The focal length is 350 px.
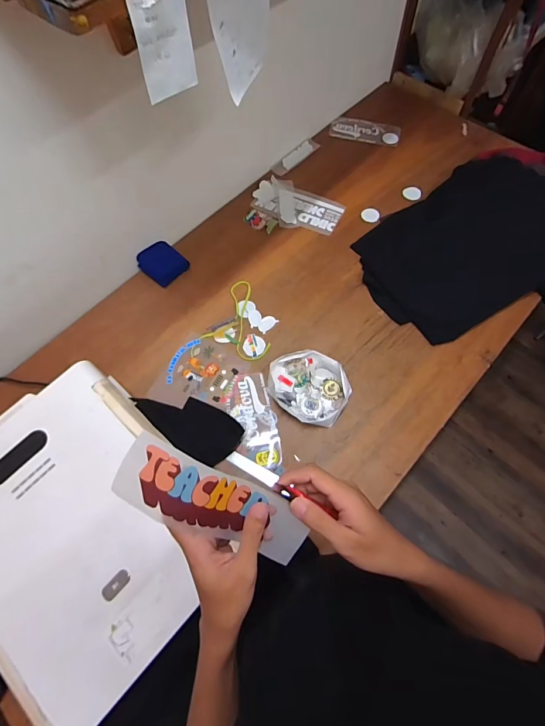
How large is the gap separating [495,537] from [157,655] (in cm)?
147.3

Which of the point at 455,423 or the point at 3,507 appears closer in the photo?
the point at 3,507

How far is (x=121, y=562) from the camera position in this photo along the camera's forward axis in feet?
1.936

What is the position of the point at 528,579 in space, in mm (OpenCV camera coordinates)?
(1024, 867, 1400)

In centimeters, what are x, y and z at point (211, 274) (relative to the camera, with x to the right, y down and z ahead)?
(-18.0, -26.2, 103.4)

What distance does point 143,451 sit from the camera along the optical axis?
1.022ft

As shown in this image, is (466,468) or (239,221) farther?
(466,468)

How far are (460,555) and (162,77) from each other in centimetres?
173.5

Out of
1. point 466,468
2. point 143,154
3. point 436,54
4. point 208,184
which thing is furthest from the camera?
point 466,468

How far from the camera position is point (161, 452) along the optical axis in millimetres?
312

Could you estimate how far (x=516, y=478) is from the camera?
1.523 metres

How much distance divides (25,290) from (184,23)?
27.61 inches

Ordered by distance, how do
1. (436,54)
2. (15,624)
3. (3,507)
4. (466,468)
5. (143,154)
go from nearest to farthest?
(15,624) < (3,507) < (143,154) < (436,54) < (466,468)

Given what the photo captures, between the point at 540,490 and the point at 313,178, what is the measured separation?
157.3 centimetres

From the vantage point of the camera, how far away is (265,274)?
40.00 inches

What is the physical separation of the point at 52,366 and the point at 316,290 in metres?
0.746

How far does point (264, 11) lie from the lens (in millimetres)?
505

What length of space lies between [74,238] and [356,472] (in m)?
0.901

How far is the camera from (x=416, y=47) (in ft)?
4.113

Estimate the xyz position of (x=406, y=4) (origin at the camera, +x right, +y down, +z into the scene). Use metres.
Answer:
(0.447, -1.197, 1.172)

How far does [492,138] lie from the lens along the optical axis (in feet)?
3.921

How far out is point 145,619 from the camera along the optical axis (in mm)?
562
